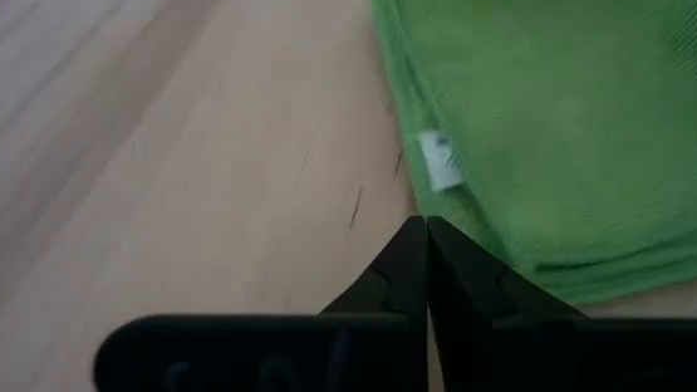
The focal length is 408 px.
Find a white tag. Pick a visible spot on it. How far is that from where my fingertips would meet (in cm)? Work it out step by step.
Where the fingertips would meet: at (432, 242), depth ≈ 11.0 cm
White tag: at (438, 162), depth ≈ 13.4 cm
Forward = object depth − fingertip depth = 13.4 − 11.0 = 2.4 cm
Right of the fingertips ≈ 0.4 cm
Down from the fingertips ≈ -2.2 cm
Total distance = √(forward² + right² + down²) = √(2.4² + 0.4² + (-2.2)²) = 3.3 cm
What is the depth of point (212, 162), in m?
0.143
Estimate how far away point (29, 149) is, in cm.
14.8
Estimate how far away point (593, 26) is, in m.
0.155
